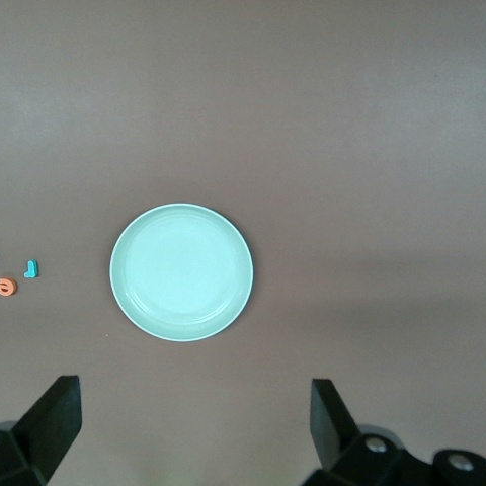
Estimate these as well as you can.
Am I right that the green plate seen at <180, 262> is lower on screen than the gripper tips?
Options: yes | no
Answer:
no
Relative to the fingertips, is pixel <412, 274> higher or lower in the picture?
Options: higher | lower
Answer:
higher
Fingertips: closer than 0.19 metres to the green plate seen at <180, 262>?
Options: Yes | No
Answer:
No
